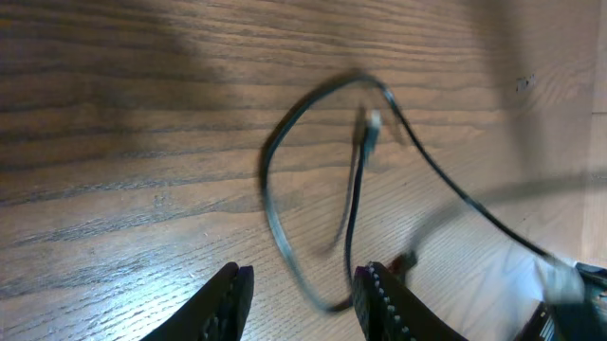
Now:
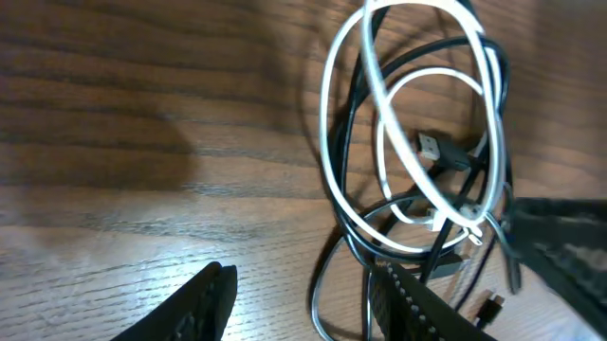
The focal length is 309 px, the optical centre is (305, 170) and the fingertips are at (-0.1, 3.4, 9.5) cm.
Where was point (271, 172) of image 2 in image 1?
[139, 199]
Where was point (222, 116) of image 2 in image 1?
[59, 156]
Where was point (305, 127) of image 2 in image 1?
[166, 146]
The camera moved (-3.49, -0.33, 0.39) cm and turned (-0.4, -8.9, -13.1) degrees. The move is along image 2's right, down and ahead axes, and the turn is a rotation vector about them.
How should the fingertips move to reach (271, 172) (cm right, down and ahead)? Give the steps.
Match in image 1: (139, 199)
Lens distortion: small
With the camera's turn undone = (139, 199) rotated by (0.4, 8.9, 13.1) degrees = (194, 164)
Disparity in x = 194 - 271 = -77 px
Pixels from centre = 194 - 305 = -111 px
Depth = (focal length * move right - pixels from centre * move ahead) / disparity = (309 * (-3.49) - (-111) * 0.39) / (-77) = (-1078.41 - (-43.29)) / (-77) = -1035.12 / (-77) = 13.4 cm
Right of the camera = (x - centre x) * depth / focal length = (271 - 305) * 13.4 / 309 = -1.5 cm
Down from the camera = (y - centre y) * depth / focal length = (172 - 170) * 13.4 / 309 = 0.1 cm
From the fingertips = (right, down, depth) - fingertips = (-1.5, 0.1, 13.4) - (-0.1, 3.4, 9.5) = (-1.4, -3.3, 3.9) cm
Between the fingers? no
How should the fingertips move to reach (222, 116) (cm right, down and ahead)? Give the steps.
Match in image 1: (59, 156)
Lens distortion: small
With the camera's turn undone = (59, 156) rotated by (0.4, 8.9, 13.1) degrees = (137, 110)
Disparity in x = 137 - 222 = -85 px
Pixels from centre = 137 - 305 = -168 px
Depth = (focal length * move right - pixels from centre * move ahead) / disparity = (309 * (-3.49) - (-168) * 0.39) / (-85) = (-1078.41 - (-65.52)) / (-85) = -1012.89 / (-85) = 11.9 cm
Right of the camera = (x - centre x) * depth / focal length = (222 - 305) * 11.9 / 309 = -3.2 cm
Down from the camera = (y - centre y) * depth / focal length = (116 - 170) * 11.9 / 309 = -2.1 cm
From the fingertips = (right, down, depth) - fingertips = (-3.2, -2.1, 11.9) - (-0.1, 3.4, 9.5) = (-3.1, -5.5, 2.4) cm
Between the fingers? no
